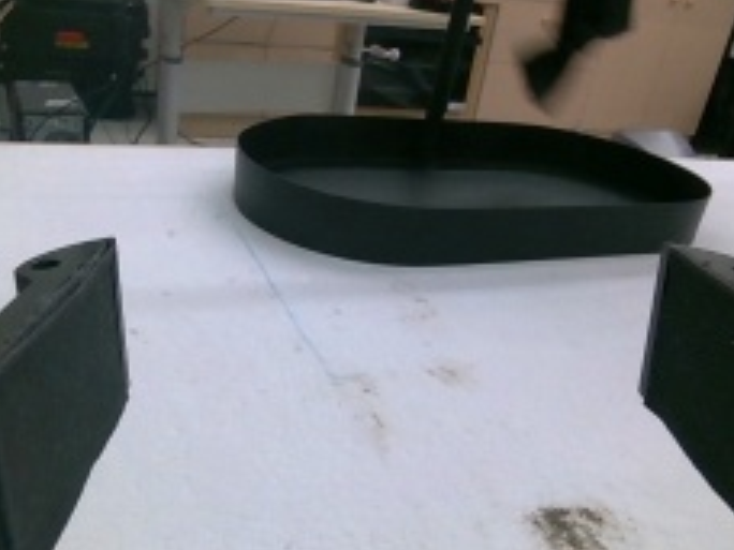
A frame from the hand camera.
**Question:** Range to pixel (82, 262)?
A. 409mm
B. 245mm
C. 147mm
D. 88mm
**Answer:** D

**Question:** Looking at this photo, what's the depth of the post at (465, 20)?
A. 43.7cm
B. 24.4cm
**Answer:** A

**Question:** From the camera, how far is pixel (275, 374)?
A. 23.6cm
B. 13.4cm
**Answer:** A

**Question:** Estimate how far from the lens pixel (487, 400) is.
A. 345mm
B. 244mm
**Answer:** B

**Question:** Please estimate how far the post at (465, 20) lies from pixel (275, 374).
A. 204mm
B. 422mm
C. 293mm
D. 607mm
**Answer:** C

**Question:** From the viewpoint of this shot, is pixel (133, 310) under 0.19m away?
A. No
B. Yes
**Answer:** A

